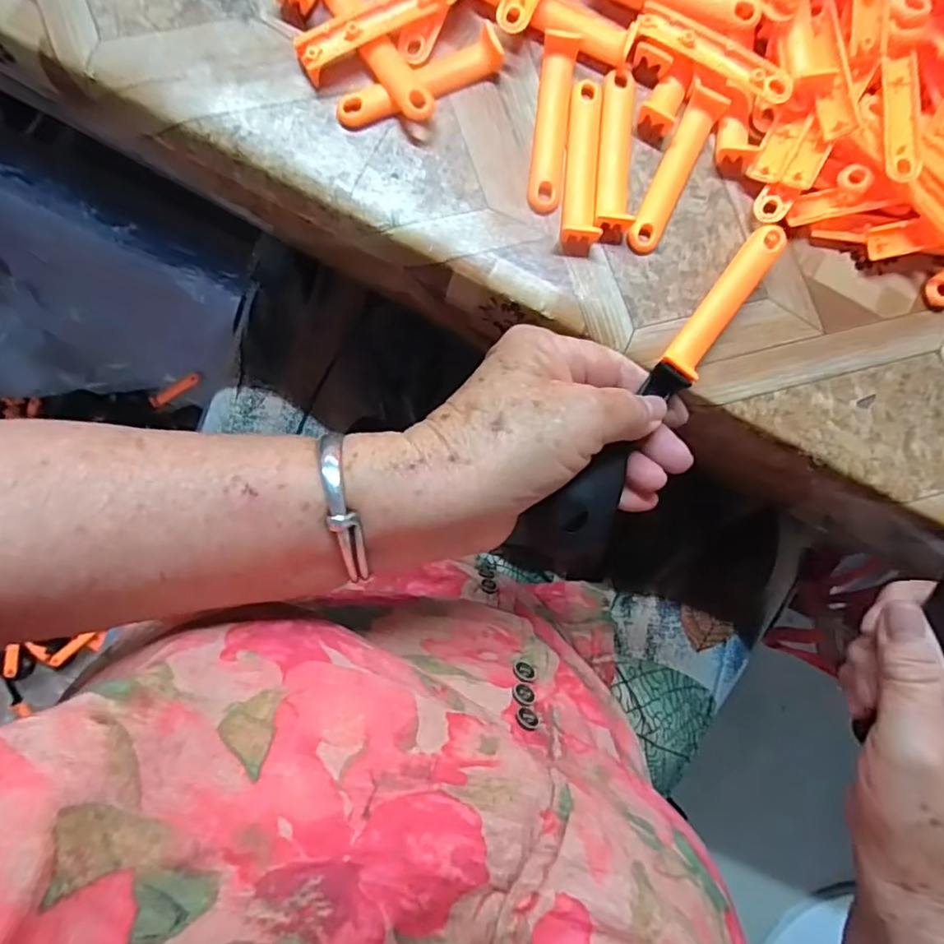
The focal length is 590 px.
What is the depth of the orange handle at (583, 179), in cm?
26.2
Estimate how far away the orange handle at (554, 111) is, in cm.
26.3
